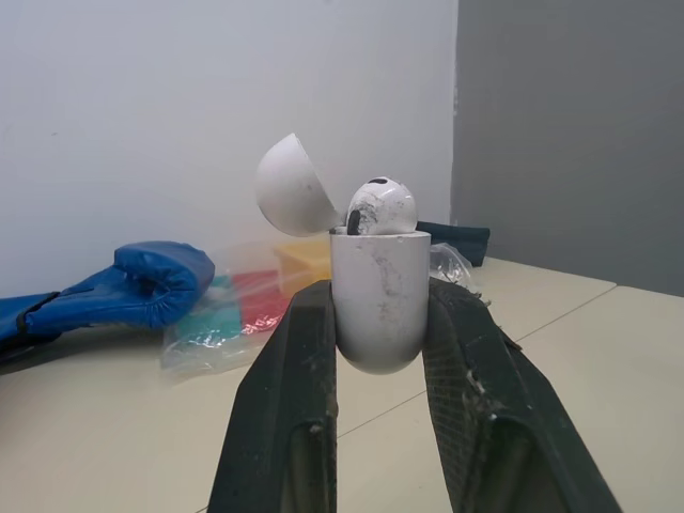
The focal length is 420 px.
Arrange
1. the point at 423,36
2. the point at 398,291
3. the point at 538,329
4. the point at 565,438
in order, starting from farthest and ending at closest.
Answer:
1. the point at 423,36
2. the point at 538,329
3. the point at 398,291
4. the point at 565,438

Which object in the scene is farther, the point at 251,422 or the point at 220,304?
the point at 220,304

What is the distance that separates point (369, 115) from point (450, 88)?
244mm

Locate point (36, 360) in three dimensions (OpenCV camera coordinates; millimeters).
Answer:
(-345, 111, 463)

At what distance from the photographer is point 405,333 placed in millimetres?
83

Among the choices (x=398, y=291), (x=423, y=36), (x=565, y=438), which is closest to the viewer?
(x=565, y=438)

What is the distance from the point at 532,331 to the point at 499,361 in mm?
472

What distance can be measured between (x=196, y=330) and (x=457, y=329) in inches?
17.11

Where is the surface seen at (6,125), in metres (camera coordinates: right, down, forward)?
(-0.392, -0.158, 0.478)

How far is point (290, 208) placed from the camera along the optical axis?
9.2 cm

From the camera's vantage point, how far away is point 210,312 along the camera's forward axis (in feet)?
1.602

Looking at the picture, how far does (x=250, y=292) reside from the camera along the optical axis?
533mm

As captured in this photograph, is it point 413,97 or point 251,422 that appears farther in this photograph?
point 413,97

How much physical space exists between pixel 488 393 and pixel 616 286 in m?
0.721

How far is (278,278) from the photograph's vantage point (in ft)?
1.837

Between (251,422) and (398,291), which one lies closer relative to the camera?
(251,422)

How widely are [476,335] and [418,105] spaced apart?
34.60 inches

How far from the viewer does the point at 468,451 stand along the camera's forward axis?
6.3 centimetres

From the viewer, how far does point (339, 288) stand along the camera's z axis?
0.085 metres

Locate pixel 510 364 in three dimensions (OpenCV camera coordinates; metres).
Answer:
(0.026, 0.016, 0.065)

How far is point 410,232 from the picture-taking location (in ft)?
0.285

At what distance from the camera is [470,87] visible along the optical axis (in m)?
0.906
